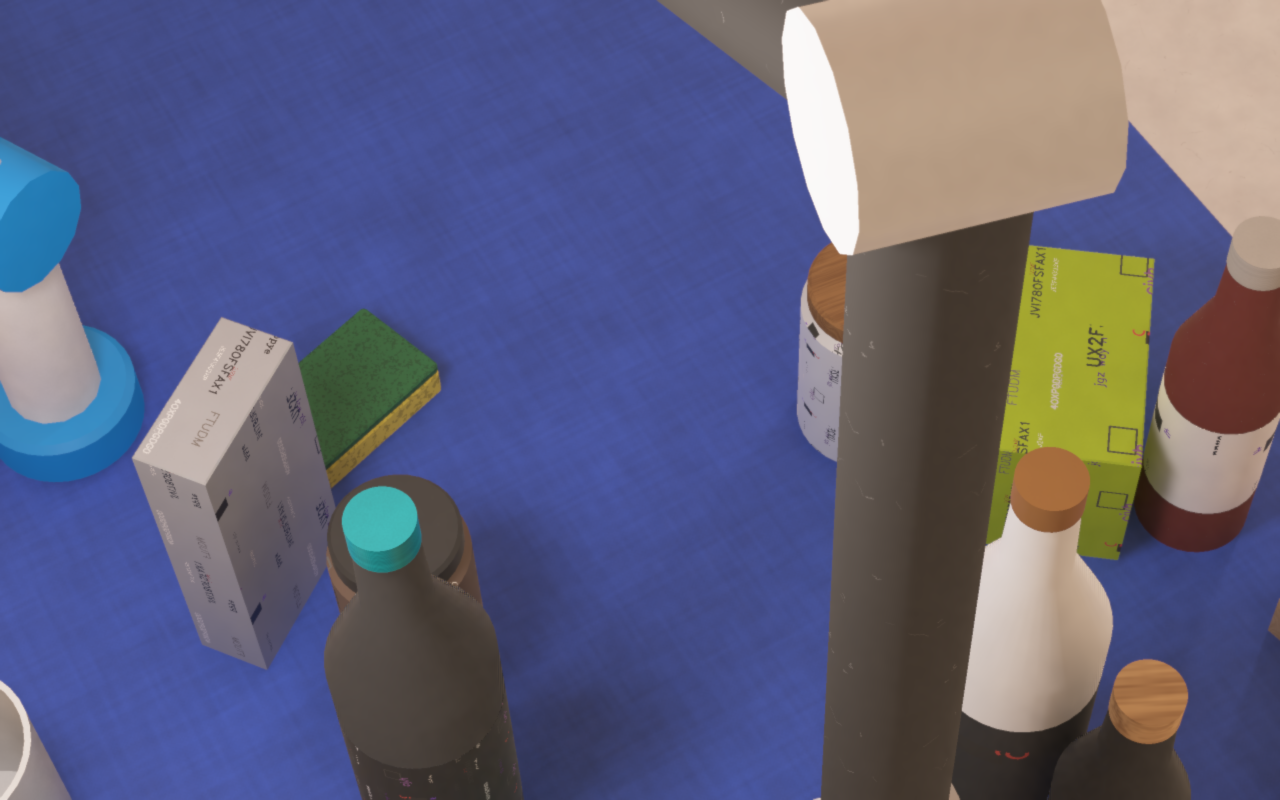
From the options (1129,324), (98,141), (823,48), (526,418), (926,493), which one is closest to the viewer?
(823,48)

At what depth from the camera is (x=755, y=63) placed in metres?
0.739

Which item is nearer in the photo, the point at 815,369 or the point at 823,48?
the point at 823,48

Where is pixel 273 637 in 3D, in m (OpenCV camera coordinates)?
(-0.188, 0.122, 1.304)

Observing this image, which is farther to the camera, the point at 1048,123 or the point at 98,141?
the point at 98,141

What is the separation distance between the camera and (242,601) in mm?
1250

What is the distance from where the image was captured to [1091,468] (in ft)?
4.137

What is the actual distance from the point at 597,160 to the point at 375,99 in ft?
0.468

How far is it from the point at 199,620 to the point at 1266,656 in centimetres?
54.5

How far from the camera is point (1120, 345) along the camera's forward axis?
4.239 ft

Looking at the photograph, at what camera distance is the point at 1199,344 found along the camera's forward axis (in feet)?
3.972

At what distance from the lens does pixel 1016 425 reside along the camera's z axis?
1268 mm

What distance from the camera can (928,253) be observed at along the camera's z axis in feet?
2.301

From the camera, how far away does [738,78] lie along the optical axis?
1520mm

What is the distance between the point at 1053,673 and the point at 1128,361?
25.9 cm

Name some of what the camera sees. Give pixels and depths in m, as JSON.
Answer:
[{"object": "box", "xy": [1080, 383], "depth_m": 1.280}]

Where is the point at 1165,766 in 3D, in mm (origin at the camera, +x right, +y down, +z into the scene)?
(221, 154, 1068)

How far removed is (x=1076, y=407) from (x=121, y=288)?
21.60 inches
